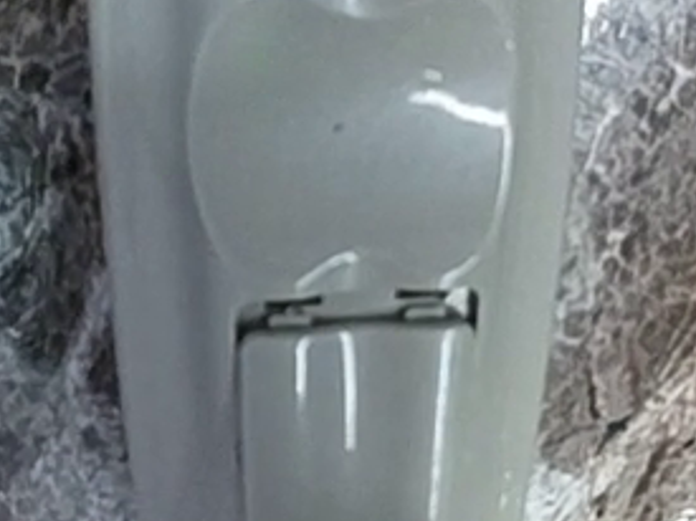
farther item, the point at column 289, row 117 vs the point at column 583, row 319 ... the point at column 583, row 319
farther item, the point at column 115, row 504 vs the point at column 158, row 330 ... the point at column 115, row 504
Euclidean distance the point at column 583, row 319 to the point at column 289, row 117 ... 6.0 cm
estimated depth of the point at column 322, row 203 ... 7.6 cm
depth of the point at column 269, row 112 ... 7.3 cm
